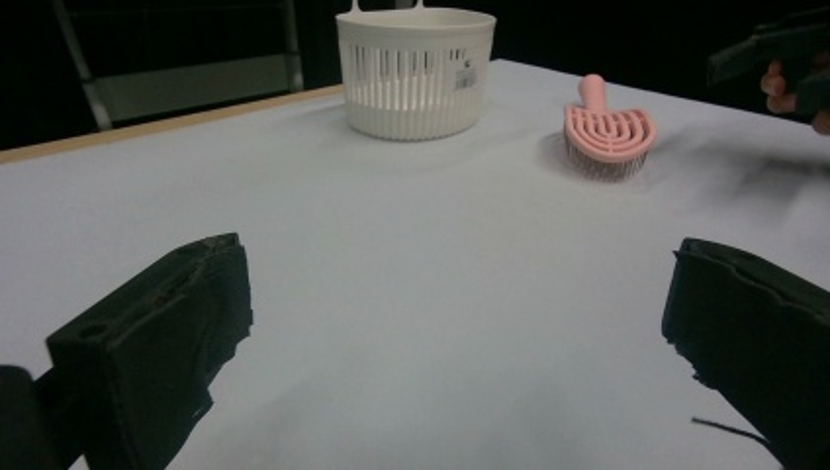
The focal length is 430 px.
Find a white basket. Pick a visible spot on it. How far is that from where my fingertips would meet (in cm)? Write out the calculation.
Where the fingertips would meet: at (451, 263), depth ≈ 11.4 cm
White basket: at (415, 49), depth ≈ 35.7 cm
Ahead = object depth − fingertip depth = 35.7 − 11.4 = 24.3 cm
Right of the fingertips ≈ -0.9 cm
Down from the fingertips ≈ -16.4 cm
Distance = √(ahead² + right² + down²) = √(24.3² + (-0.9)² + (-16.4)²) = 29.3 cm
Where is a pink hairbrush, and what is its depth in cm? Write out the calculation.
Position in the image: (609, 136)
Edge pixels: (577, 166), (620, 112)
Span in the image = √((620 − 577)² + (166 − 112)²) = 69 px
Real span ≈ 6.3 cm
Depth = focal length × real span / span in the image = 430 × 6.3 / 69 = 39.3 cm
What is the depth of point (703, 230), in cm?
29.5
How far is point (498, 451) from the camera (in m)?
0.160
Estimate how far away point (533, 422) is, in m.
0.170
